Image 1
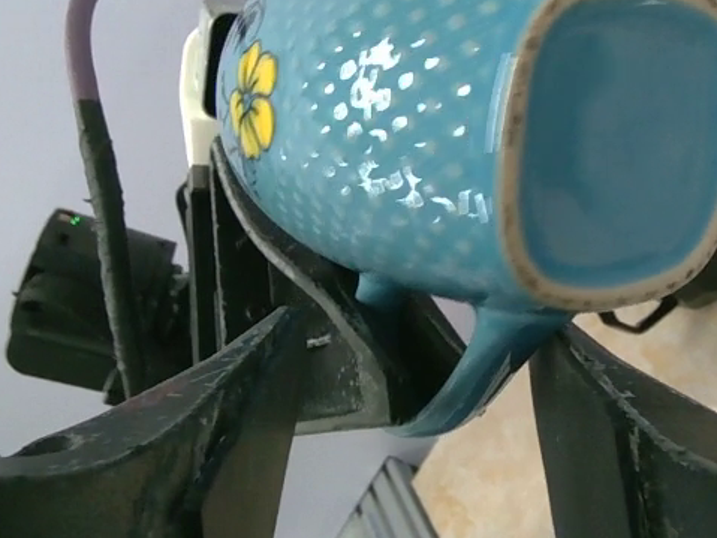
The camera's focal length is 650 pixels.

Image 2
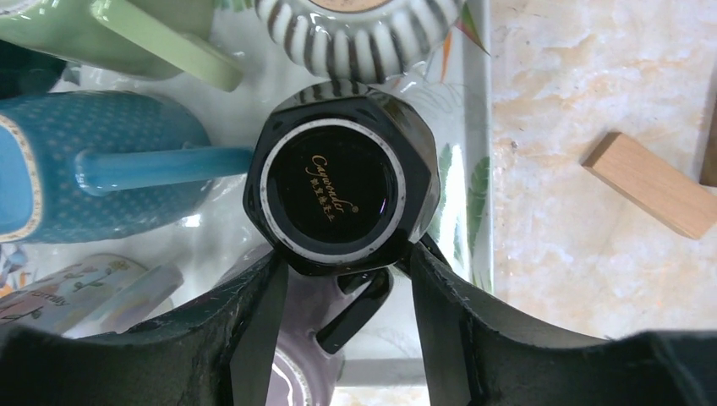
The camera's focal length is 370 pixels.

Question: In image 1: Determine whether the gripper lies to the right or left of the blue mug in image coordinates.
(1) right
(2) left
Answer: (2) left

